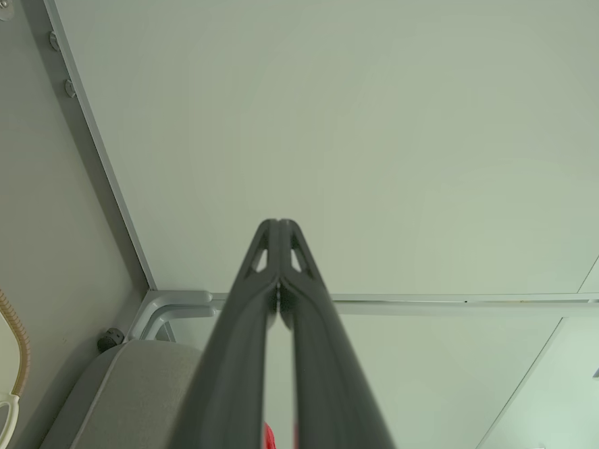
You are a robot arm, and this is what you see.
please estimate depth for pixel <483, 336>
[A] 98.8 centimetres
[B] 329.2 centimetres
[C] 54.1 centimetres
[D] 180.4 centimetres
[A]
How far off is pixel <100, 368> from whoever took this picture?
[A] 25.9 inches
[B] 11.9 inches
[A]
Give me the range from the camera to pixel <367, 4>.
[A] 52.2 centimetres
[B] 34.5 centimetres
[A]
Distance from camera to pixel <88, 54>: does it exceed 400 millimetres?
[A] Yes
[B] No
[A]
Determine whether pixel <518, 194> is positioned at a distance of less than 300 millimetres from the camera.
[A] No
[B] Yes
[A]
